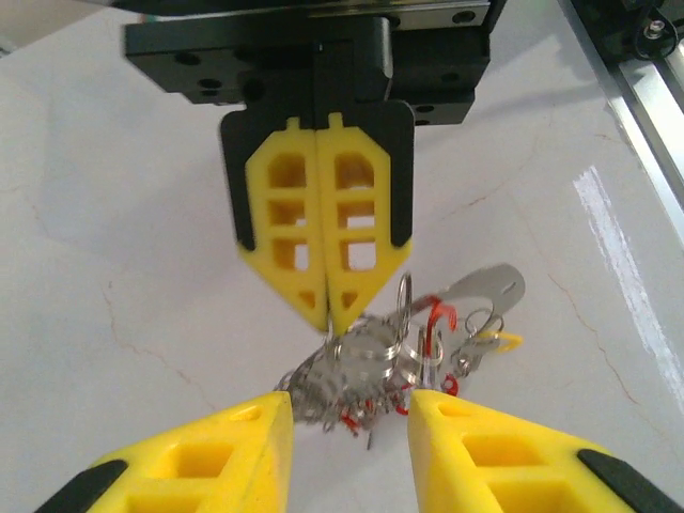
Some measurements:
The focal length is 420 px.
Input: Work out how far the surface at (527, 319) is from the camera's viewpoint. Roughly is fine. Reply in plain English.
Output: The camera sees the surface at (527, 319) at a depth of 30 centimeters.
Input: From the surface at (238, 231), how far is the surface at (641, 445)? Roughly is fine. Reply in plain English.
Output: The surface at (238, 231) and the surface at (641, 445) are 28 centimeters apart.
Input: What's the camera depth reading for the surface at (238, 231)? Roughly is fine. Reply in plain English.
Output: In camera coordinates, the surface at (238, 231) has a depth of 12 centimeters.
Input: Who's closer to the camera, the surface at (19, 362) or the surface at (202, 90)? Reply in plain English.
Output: Depth-wise, of the surface at (19, 362) and the surface at (202, 90), the nearer is the surface at (202, 90).
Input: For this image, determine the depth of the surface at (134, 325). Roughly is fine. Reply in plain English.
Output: The distance between the lens and the surface at (134, 325) is 39 centimeters.
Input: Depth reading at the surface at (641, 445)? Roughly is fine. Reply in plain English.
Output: Measured from the camera, the surface at (641, 445) is 26 centimeters away.
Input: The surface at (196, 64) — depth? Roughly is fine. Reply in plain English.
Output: By my estimate, the surface at (196, 64) is 11 centimeters from the camera.
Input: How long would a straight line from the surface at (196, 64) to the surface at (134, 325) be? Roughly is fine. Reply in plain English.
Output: distance from the surface at (196, 64) to the surface at (134, 325) is roughly 34 centimeters
